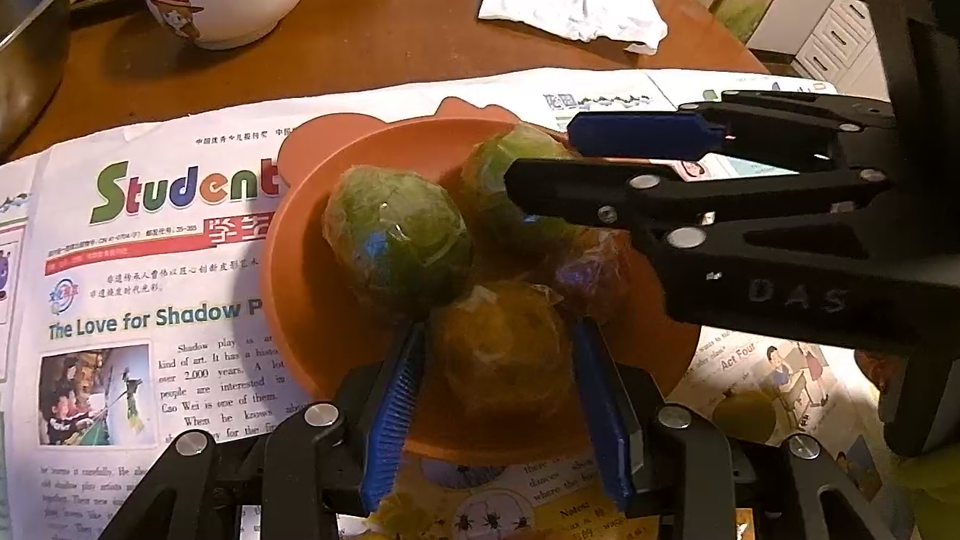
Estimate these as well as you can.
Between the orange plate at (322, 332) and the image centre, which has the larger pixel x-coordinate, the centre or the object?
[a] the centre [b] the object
[a] the centre
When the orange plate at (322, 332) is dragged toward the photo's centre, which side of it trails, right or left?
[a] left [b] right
[a] left
